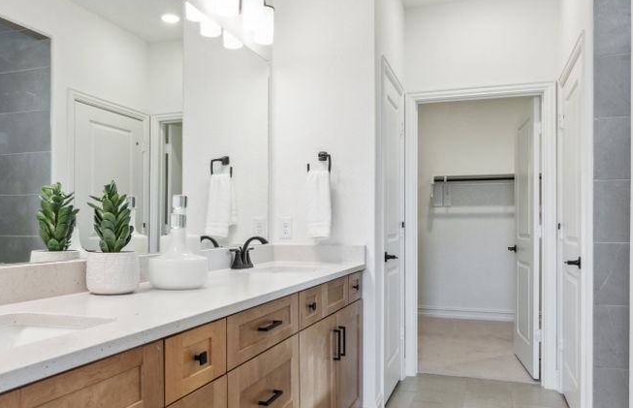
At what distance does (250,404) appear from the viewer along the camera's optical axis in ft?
4.84

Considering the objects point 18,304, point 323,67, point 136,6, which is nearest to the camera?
point 18,304

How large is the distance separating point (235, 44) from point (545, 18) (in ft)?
7.16

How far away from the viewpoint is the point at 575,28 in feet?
9.83

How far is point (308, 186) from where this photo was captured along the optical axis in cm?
286

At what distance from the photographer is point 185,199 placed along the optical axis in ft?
6.21

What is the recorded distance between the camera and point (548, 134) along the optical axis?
3629 mm

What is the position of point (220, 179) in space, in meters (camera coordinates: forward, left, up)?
(2.54, 0.46, 0.11)

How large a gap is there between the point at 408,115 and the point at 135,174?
2452 millimetres

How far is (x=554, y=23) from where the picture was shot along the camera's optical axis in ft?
12.1

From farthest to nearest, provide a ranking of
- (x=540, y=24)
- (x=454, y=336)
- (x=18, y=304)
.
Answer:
(x=454, y=336)
(x=540, y=24)
(x=18, y=304)

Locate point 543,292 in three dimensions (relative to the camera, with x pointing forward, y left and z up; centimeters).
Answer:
(362, -148, -59)

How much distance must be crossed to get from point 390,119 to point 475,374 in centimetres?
191

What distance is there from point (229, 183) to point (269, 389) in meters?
1.23

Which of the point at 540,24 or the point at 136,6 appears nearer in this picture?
the point at 136,6

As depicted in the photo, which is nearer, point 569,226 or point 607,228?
point 607,228

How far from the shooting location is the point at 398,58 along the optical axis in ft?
12.2

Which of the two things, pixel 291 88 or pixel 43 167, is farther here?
pixel 291 88

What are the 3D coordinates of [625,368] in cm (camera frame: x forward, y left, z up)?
(248, -138, -74)

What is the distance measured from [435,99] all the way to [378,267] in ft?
5.11

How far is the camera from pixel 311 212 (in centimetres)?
284

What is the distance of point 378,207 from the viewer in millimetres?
2944

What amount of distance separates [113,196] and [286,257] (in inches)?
56.9
